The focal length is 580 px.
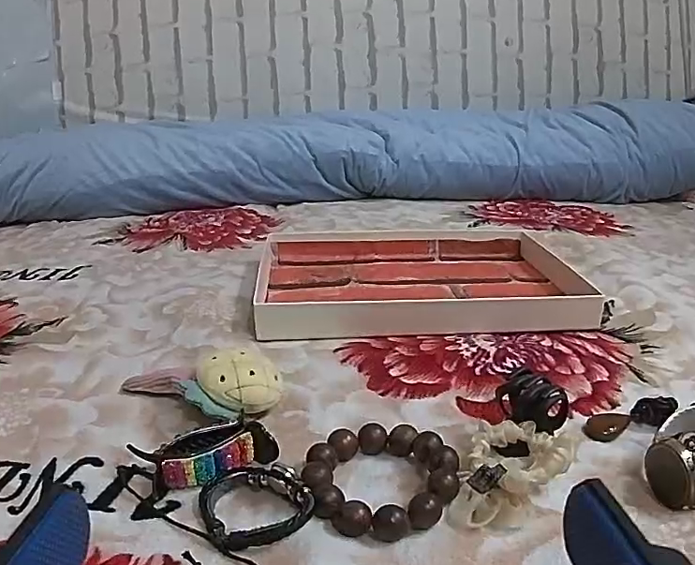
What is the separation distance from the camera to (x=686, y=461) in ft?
0.903

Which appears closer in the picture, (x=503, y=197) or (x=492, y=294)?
(x=492, y=294)

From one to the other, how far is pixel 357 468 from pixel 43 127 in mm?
1392

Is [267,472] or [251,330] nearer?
[267,472]

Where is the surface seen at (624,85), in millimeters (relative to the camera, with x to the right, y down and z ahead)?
(794, -575, 1465)

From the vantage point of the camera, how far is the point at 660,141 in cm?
105.5

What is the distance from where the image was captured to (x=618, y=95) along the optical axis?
1471mm

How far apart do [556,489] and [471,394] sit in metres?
0.125

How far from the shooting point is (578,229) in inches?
34.16

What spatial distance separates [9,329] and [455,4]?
4.275ft

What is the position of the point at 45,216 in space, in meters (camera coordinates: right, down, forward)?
(-0.581, -0.136, 1.010)

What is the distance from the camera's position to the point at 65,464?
12.79 inches

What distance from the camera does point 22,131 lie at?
133.4 cm

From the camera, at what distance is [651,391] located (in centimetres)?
41.9

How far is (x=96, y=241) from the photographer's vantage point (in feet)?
2.811

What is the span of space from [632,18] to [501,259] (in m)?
1.174

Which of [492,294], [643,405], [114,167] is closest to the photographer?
[643,405]

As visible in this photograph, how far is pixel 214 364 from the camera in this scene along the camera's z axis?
0.387 m

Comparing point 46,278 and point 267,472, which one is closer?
point 267,472

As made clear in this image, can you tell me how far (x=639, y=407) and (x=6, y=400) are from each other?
484 mm

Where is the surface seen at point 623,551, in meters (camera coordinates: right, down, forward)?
(0.047, 0.044, 0.082)

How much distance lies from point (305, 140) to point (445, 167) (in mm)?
263

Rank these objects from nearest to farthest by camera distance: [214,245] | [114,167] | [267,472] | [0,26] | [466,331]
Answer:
[267,472], [466,331], [214,245], [114,167], [0,26]
